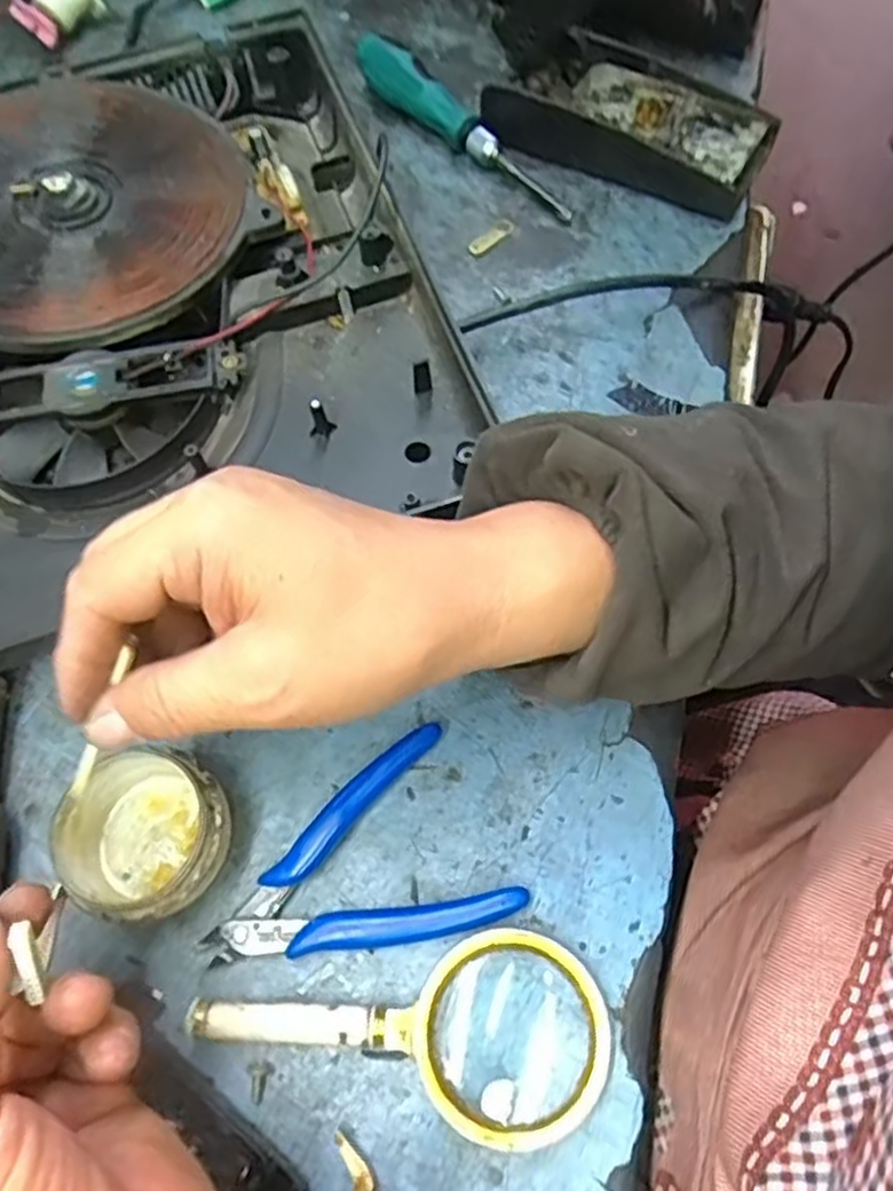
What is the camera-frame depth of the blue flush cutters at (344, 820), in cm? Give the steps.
Opposite edges: (437, 723), (210, 966)
Physical size parallel to the image plane ~ 13.1 cm
Size in the image = sqrt((437 - 210)**2 + (966 - 723)**2) = 333 px
Focal length ~ 810 px
Distance from the camera = focal length * physical size / size in the image = 810 * 13.1 / 333 = 31.9 cm
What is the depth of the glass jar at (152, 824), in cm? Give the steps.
Opposite edges: (50, 834), (232, 834)
Physical size parallel to the image plane ~ 7.1 cm
Size in the image = 232 - 50 = 182 px
Distance from the camera = focal length * physical size / size in the image = 810 * 7.1 / 182 = 31.6 cm
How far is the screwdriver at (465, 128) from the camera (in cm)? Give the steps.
Opposite edges: (368, 33), (564, 223)
Physical size parallel to the image plane ~ 16.2 cm
Size in the image = sqrt((564 - 368)**2 + (223 - 33)**2) = 273 px
Distance from the camera = focal length * physical size / size in the image = 810 * 16.2 / 273 = 48.1 cm
